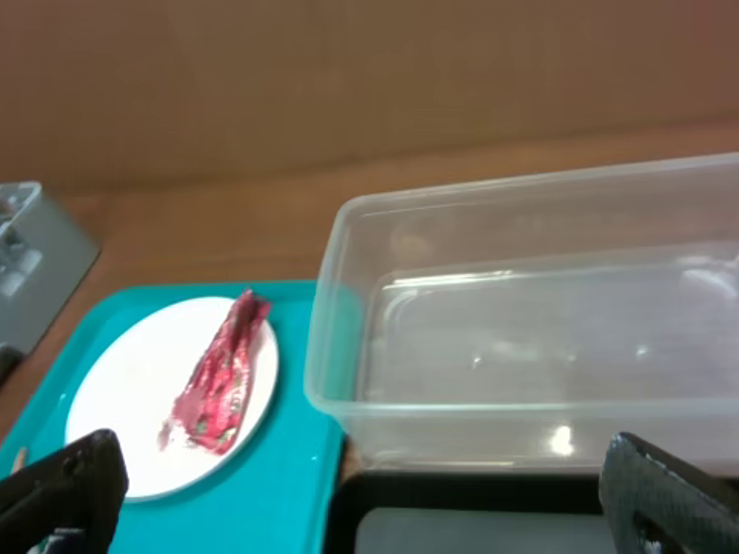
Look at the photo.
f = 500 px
The along-axis distance from the fingertips to the white plate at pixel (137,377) works out to 302 millimeters.
Measured sideways from the fingers, the position of the white plate is 206 millimeters left.
